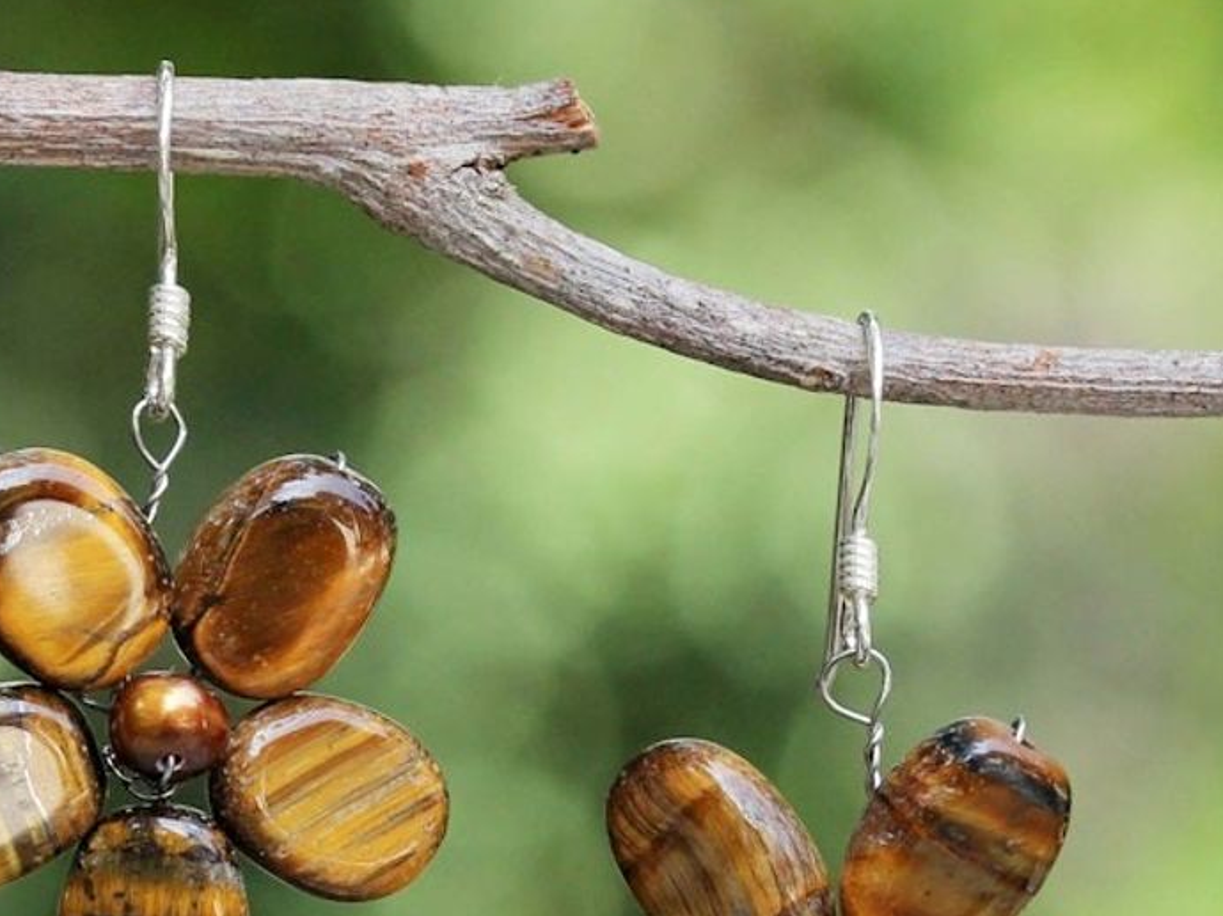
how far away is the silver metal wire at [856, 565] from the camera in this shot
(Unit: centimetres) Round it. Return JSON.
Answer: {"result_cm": 20}
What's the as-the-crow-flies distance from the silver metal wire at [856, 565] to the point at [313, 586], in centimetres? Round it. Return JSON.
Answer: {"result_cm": 3}
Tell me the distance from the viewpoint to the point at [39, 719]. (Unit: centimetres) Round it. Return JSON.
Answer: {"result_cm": 19}
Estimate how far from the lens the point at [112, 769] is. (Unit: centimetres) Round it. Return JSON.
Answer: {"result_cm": 19}
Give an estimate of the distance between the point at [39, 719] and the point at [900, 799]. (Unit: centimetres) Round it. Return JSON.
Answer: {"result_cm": 4}
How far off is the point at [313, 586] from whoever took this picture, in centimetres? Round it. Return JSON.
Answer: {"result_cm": 19}
